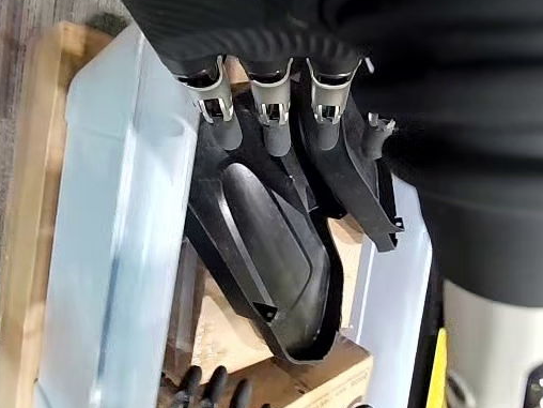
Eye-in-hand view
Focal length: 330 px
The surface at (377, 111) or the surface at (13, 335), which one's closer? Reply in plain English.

Going with the surface at (377, 111).

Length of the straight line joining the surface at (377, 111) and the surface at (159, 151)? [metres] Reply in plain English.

My estimate is 0.106 m.

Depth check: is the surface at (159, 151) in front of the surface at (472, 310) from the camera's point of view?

no

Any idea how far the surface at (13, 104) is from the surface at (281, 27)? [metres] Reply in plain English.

Around 0.541 m, point to point.

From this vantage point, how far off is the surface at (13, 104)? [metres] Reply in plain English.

I'd estimate 0.479 m.

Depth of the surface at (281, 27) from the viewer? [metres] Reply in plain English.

It's about 0.074 m away.

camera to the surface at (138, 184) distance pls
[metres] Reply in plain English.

Around 0.147 m.

